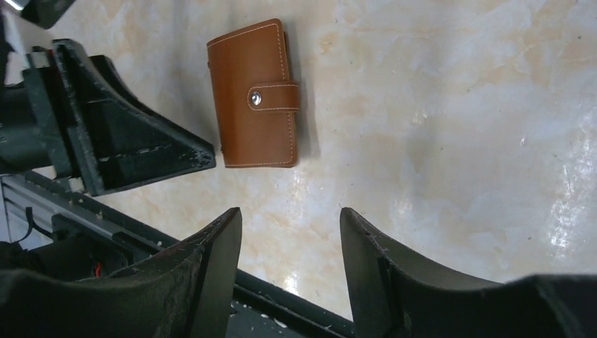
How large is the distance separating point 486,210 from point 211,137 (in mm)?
226

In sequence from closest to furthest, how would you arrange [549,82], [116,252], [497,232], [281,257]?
[549,82] → [497,232] → [281,257] → [116,252]

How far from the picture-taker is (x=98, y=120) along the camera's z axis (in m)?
0.202

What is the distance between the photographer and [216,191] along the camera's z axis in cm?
29.4

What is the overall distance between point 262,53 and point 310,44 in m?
0.035

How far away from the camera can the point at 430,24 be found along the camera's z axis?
17.9 cm

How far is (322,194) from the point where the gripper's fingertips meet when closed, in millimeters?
90

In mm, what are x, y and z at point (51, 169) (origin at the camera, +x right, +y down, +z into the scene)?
(-380, -3, 463)

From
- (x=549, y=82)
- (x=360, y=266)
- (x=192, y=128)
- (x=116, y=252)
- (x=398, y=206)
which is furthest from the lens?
(x=116, y=252)

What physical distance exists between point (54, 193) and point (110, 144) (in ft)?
1.288

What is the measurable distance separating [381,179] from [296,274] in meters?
0.115

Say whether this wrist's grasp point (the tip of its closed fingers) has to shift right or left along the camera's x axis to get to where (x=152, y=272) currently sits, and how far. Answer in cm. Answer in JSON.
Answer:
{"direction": "left", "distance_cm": 3.1}

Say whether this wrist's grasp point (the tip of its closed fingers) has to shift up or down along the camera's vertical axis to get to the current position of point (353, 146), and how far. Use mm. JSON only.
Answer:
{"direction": "up", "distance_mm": 38}

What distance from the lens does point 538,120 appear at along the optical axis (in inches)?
6.39

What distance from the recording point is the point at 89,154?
0.198 metres

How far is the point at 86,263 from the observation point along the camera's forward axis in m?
0.409

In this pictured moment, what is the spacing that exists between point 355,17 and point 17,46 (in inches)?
8.43

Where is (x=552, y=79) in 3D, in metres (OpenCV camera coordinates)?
(0.132, -0.048, 0.156)

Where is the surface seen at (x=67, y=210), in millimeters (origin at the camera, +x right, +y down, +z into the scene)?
(-353, 61, 460)

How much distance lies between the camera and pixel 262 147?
235 millimetres

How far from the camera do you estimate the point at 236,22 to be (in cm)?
24.7

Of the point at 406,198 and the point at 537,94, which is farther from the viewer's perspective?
the point at 406,198

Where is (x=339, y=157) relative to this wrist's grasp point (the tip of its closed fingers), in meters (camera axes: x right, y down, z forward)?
(0.034, -0.030, 0.075)

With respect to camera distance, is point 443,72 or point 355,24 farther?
point 355,24

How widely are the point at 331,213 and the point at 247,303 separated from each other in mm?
141

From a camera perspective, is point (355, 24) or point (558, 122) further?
point (355, 24)

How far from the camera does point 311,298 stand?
0.261 m
